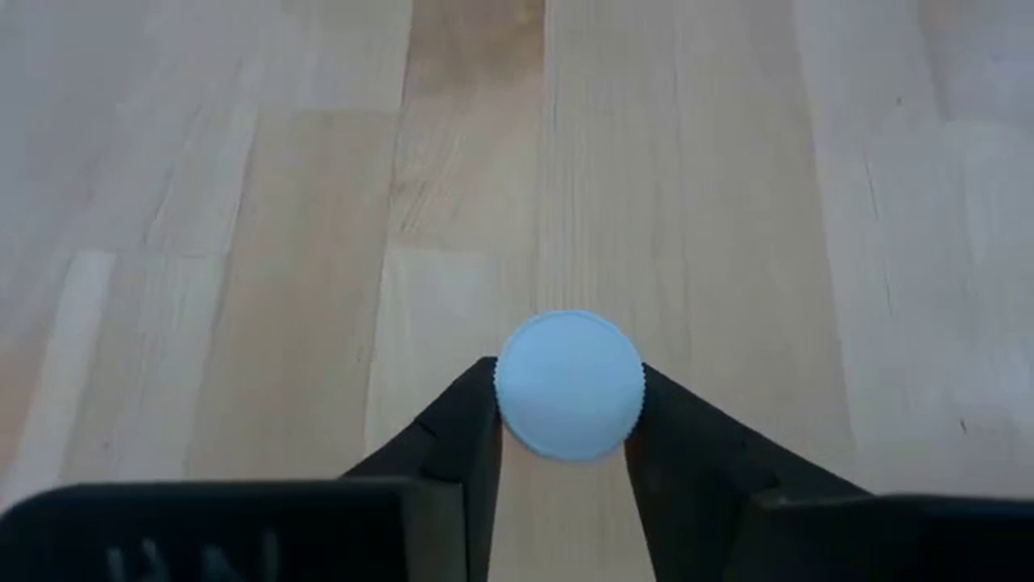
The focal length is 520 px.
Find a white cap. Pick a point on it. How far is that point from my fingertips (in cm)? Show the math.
Where the fingertips would meet: pixel (570, 387), depth ≈ 11.0 cm
White cap: pixel (569, 369), depth ≈ 8.9 cm
Forward = object depth - fingertip depth = 8.9 - 11.0 = -2.1 cm
Right of the fingertips ≈ -0.2 cm
Down from the fingertips ≈ -0.7 cm
Straight-line distance = √(forward² + right² + down²) = √((-2.1)² + (-0.2)² + (-0.7)²) = 2.2 cm
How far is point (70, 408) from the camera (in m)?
0.147
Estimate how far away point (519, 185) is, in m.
0.170
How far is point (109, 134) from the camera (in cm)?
17.1
